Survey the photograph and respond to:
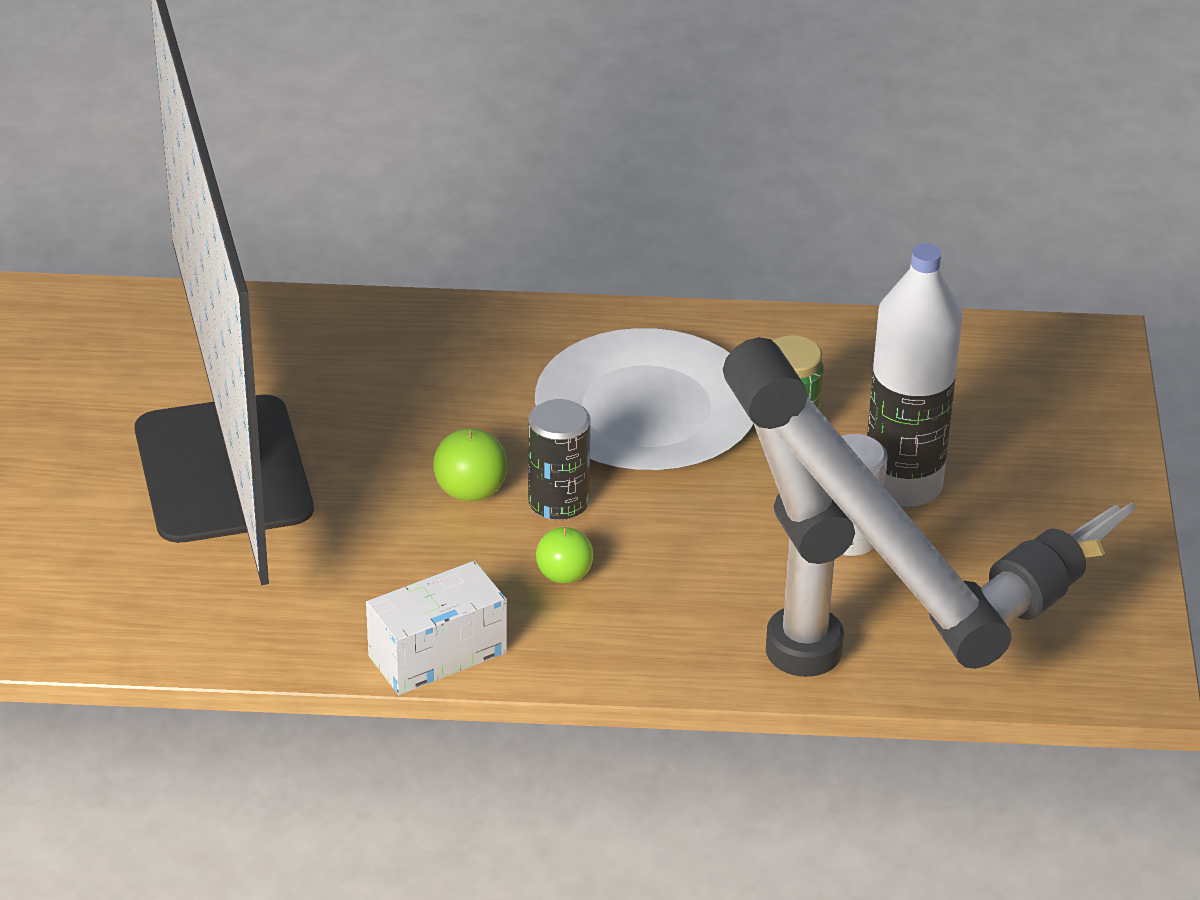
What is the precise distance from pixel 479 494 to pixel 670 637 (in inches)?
11.03

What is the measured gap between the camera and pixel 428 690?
316.2 centimetres

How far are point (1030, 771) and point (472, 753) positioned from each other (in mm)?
737

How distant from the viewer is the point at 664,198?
5.10 meters

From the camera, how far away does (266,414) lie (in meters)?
3.48

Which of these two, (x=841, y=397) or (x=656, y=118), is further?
(x=656, y=118)

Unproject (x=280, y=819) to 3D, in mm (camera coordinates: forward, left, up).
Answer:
(4030, 413, -477)

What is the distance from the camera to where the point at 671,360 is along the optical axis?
3568mm

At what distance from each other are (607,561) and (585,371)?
31.3 centimetres

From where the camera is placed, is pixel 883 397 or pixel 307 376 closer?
pixel 883 397

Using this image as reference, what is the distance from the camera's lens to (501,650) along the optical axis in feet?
10.49

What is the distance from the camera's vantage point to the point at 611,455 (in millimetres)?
3429

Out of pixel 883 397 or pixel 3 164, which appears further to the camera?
pixel 3 164

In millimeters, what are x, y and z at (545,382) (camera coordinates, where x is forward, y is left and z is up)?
(3521, 62, 76)

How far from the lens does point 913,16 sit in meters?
5.53

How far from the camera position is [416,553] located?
10.894 ft

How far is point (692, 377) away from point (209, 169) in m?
0.72
